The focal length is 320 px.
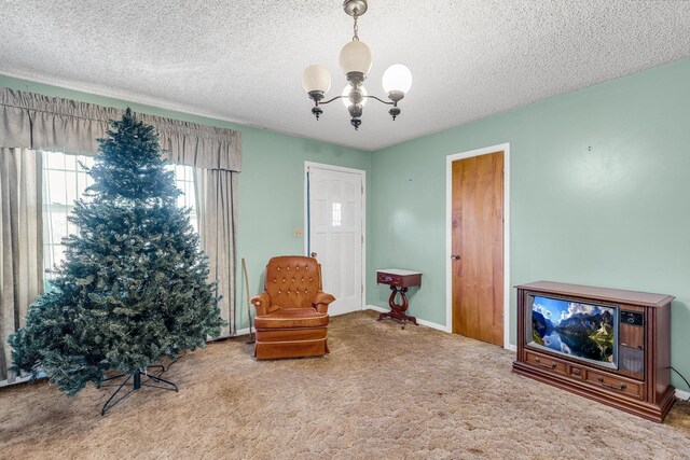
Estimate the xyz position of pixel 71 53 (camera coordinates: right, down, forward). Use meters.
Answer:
(-2.04, -1.32, 2.37)

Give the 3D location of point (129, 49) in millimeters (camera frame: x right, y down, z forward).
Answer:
(-1566, -1318, 2309)

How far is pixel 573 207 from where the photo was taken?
9.96 ft

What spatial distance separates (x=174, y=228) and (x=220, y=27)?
1504 mm

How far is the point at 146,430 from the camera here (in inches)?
82.5

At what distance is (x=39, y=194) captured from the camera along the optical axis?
9.09 ft

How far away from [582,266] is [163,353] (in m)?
3.72

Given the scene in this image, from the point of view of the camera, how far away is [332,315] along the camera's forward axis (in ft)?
15.9

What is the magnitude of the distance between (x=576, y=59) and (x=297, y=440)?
3.41m

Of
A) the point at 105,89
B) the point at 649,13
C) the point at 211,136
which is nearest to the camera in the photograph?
the point at 649,13

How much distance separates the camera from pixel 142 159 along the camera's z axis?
243 centimetres

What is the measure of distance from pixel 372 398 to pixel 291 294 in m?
1.69

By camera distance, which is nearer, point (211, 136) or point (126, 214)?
point (126, 214)

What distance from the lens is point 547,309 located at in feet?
9.03

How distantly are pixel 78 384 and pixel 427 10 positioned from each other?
3345mm

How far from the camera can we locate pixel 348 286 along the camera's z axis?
507 cm

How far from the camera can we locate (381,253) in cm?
521

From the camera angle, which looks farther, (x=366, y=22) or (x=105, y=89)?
(x=105, y=89)

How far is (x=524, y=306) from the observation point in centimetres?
287

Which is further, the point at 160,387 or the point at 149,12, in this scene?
the point at 160,387

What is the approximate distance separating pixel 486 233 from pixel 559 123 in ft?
4.32

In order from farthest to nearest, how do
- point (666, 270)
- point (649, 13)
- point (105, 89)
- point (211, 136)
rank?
point (211, 136)
point (105, 89)
point (666, 270)
point (649, 13)

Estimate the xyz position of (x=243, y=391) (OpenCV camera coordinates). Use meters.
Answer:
(-0.83, 1.32, 2.59)
